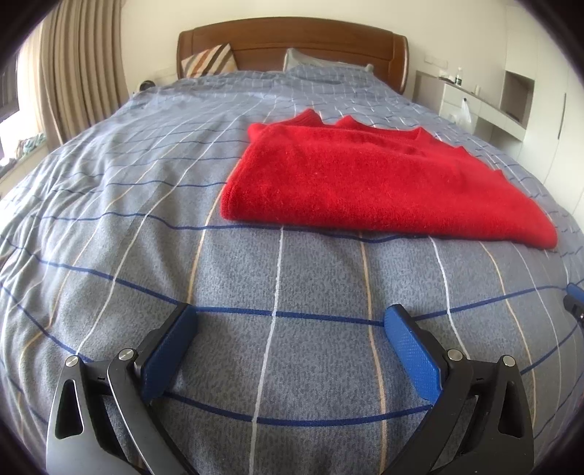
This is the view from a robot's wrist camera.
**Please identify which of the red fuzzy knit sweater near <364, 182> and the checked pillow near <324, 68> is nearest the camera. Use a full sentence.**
Looking at the red fuzzy knit sweater near <364, 182> and the checked pillow near <324, 68>, the camera sits closer to the red fuzzy knit sweater.

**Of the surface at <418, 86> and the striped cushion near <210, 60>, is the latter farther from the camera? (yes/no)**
No

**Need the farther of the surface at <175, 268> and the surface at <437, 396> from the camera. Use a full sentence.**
Of the surface at <175, 268> and the surface at <437, 396>, the one sitting further away is the surface at <175, 268>.

